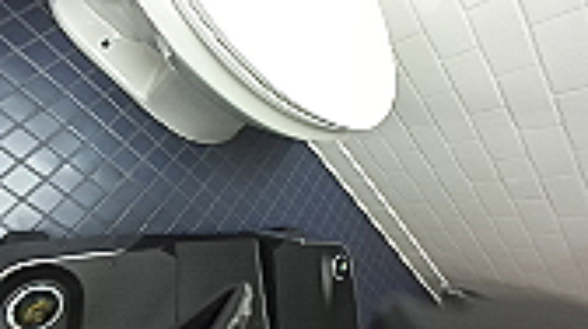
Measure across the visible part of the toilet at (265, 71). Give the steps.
True size ≈ 62.5 cm
Opposite edges: (106, 71), (393, 71)
Apparent size = 393 - 106 = 287 px
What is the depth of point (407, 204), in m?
1.125
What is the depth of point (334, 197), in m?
1.161
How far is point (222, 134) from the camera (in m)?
0.827
